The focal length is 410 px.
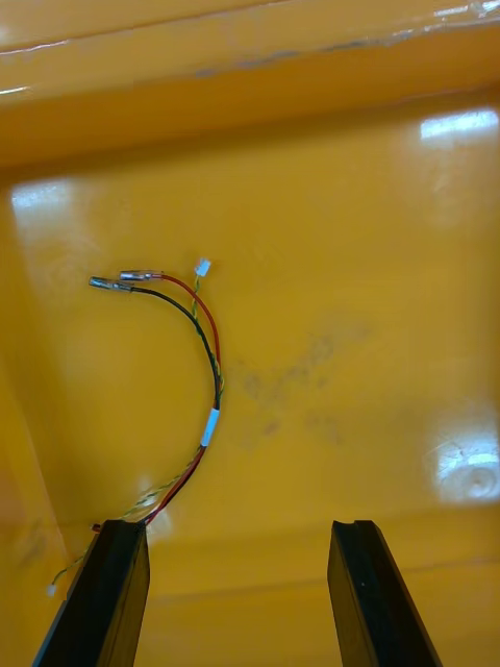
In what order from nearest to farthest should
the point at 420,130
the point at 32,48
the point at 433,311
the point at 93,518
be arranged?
the point at 32,48 → the point at 420,130 → the point at 433,311 → the point at 93,518

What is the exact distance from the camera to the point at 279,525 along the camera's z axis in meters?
0.25

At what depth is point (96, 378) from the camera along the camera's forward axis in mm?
224

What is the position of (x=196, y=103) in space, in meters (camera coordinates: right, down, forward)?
(-0.017, -0.088, 0.157)

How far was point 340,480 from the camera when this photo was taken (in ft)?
0.79

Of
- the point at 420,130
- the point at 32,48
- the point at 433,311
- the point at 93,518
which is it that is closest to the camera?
the point at 32,48

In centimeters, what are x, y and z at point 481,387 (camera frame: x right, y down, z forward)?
(13.4, 3.0, 22.7)

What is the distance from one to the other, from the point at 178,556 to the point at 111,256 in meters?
0.18

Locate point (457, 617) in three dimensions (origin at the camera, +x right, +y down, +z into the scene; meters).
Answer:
(0.128, 0.167, 0.239)

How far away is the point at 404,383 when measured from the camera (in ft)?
0.74

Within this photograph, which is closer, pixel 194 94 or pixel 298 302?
pixel 194 94

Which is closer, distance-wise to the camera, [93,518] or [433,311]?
[433,311]

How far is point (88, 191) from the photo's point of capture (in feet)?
0.65

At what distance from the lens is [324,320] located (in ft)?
0.71

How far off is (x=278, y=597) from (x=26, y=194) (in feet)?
0.90

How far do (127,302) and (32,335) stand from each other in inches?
2.15

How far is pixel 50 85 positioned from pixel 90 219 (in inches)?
3.01

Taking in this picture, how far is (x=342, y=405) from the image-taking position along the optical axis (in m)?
0.23

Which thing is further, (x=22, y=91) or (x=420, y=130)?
(x=420, y=130)

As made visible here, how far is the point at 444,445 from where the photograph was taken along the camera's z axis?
0.24m

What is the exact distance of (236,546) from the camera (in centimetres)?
25.2

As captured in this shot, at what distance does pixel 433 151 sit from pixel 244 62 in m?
0.11
